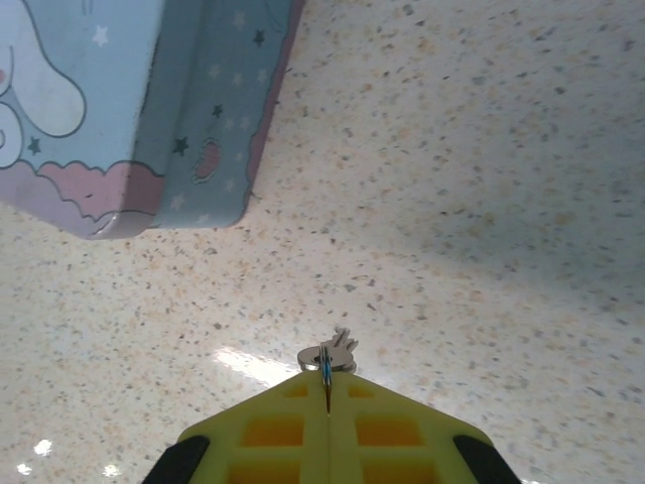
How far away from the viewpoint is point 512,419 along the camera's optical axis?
150 millimetres

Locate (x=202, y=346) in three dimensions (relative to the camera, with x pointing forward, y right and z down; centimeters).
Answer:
(19.7, -6.1, 5.0)

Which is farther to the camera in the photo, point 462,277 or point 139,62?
point 462,277

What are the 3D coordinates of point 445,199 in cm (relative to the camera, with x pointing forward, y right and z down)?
(15.3, 4.7, -1.8)

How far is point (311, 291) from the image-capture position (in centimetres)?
17.5

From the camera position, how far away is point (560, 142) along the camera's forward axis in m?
0.139

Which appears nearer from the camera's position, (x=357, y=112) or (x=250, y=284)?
(x=357, y=112)

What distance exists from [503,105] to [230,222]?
121 millimetres

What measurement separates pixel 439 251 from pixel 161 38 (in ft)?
0.387

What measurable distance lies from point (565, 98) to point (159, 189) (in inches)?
5.59

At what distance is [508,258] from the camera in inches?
5.79

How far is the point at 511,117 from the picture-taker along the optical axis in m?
0.144

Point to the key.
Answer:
[339,349]

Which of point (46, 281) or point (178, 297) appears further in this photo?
point (46, 281)

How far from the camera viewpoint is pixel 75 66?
0.115 meters

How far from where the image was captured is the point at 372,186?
16.3 cm

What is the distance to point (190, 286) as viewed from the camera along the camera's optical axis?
197 mm

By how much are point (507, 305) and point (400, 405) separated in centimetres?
9.4
